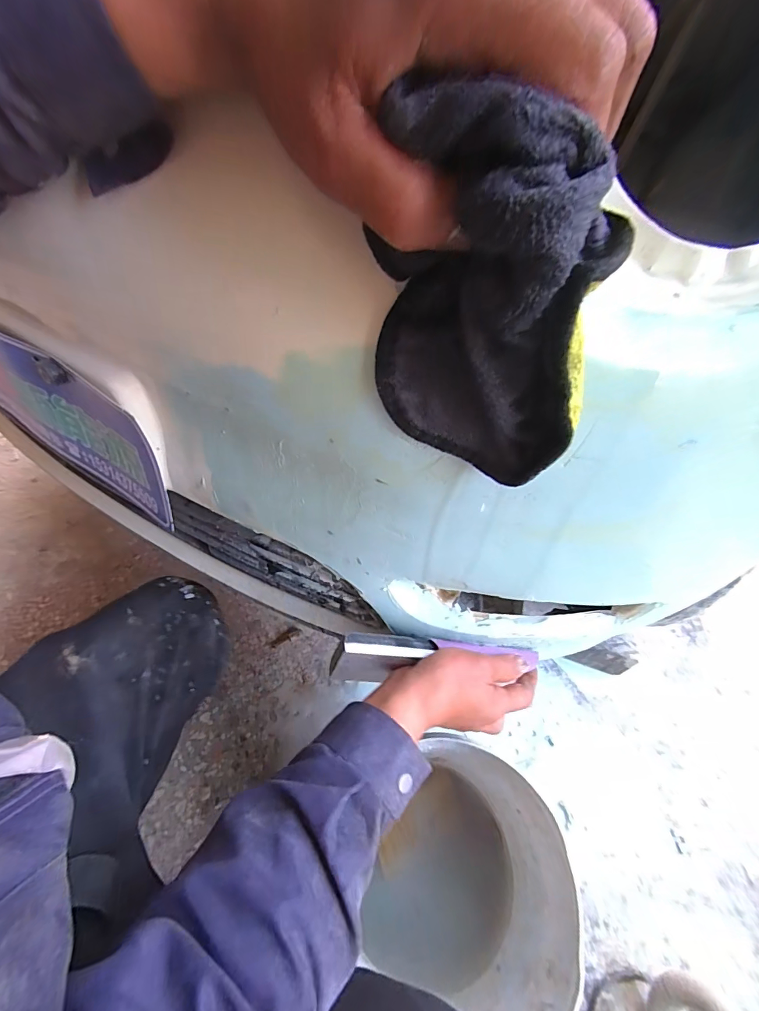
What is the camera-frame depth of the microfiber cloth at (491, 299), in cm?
18.4
